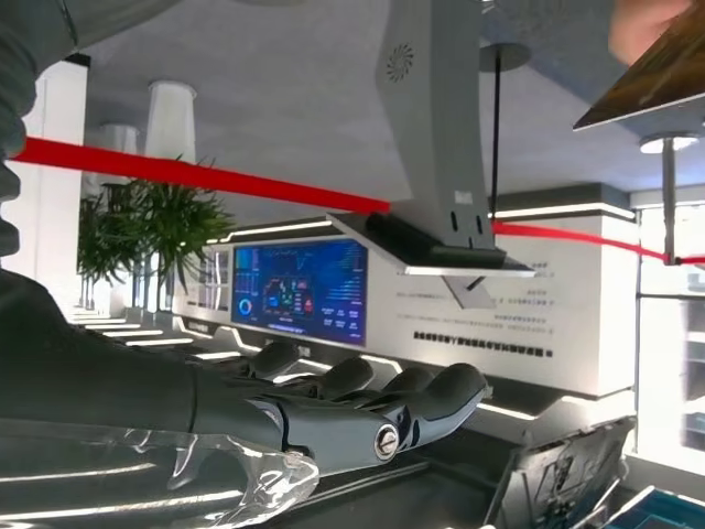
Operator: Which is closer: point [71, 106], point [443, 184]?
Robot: point [443, 184]
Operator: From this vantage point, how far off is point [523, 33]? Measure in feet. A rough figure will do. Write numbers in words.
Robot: seven feet
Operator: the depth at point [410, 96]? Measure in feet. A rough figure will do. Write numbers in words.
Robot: four feet
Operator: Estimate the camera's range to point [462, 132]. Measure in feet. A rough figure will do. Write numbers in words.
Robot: four feet
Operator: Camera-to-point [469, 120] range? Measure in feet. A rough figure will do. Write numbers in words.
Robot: four feet
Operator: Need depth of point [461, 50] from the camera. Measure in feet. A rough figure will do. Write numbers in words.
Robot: four feet
